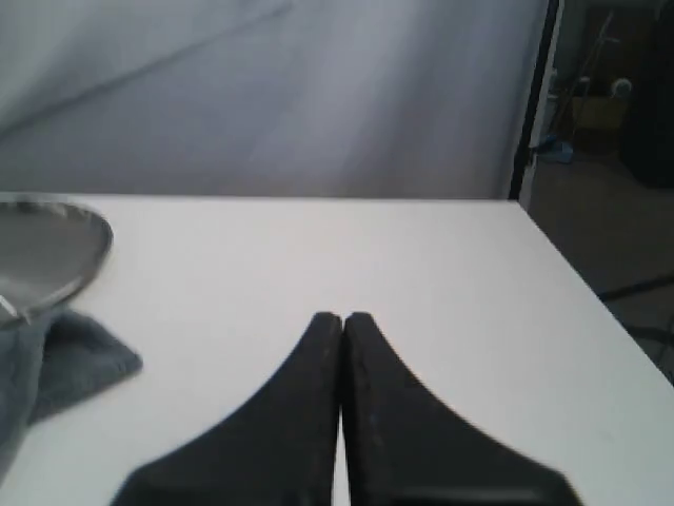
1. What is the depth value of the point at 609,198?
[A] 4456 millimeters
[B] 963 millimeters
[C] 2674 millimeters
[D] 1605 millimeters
C
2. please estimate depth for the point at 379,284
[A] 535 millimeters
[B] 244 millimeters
A
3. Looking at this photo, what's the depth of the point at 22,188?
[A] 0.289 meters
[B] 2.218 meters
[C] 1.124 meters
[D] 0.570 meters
C
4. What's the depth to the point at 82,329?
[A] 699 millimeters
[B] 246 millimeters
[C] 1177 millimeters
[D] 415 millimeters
D
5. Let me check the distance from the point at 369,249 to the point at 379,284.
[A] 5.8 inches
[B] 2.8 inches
B
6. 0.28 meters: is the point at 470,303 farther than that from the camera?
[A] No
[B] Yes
B
